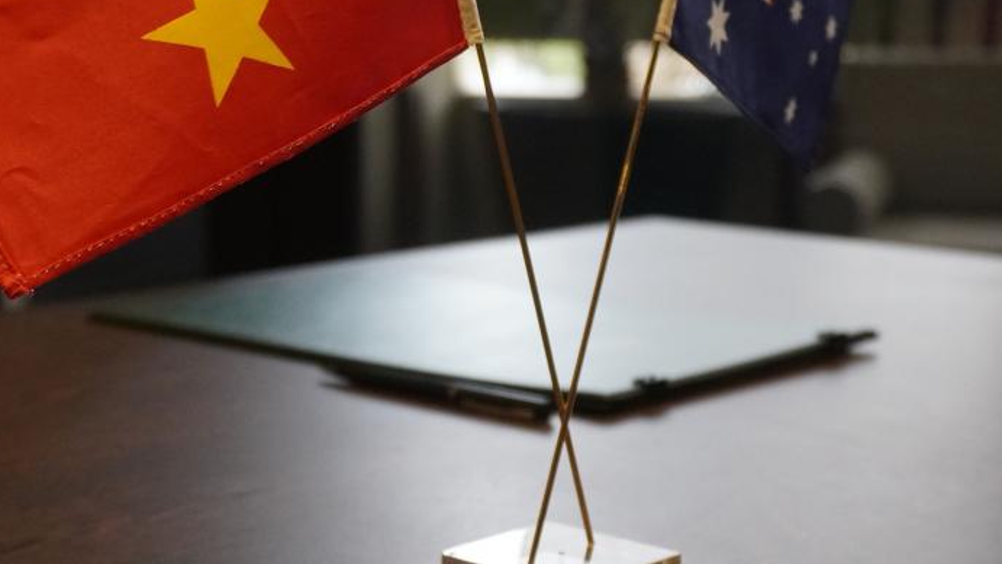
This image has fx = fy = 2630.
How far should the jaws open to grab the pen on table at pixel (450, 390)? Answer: Approx. 10 mm.
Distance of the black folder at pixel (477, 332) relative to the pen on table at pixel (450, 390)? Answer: Approx. 145 mm.
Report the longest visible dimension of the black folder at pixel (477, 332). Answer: Approx. 338 mm.
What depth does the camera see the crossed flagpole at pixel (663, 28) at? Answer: Approx. 782 mm.
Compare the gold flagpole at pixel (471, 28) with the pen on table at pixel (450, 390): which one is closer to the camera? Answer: The gold flagpole.
